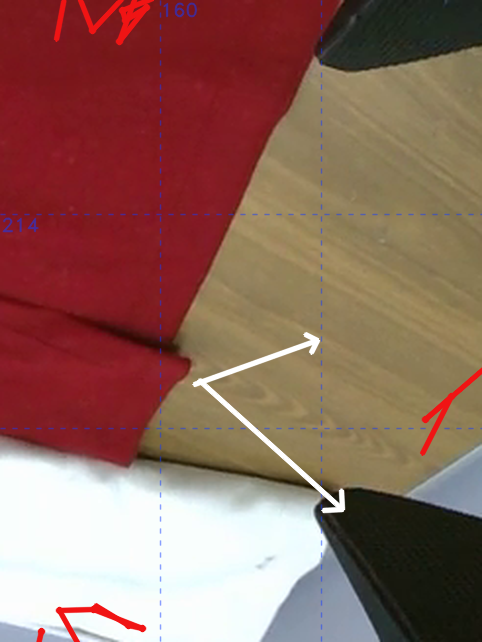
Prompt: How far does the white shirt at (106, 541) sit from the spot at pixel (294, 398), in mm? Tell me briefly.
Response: Straight line: 151 millimeters.

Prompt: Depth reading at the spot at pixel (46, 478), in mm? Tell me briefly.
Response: It's 453 millimeters away.

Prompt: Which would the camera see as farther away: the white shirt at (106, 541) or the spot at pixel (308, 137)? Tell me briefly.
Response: the white shirt at (106, 541)

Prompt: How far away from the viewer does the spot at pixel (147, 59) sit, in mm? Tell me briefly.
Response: The depth is 306 millimeters.

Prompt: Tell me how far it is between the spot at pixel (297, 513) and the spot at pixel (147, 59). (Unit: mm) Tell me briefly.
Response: About 308 millimeters apart.

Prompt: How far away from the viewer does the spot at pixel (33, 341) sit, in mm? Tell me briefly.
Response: The depth is 404 millimeters.

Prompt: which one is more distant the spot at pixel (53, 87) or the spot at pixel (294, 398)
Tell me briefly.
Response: That would be the spot at pixel (294, 398).

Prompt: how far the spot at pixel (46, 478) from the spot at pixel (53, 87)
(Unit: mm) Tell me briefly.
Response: My estimate is 238 millimeters.

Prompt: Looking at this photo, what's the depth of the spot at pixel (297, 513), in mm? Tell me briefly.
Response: About 499 millimeters.

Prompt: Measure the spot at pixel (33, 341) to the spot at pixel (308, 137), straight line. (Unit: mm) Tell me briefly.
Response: Just about 179 millimeters.

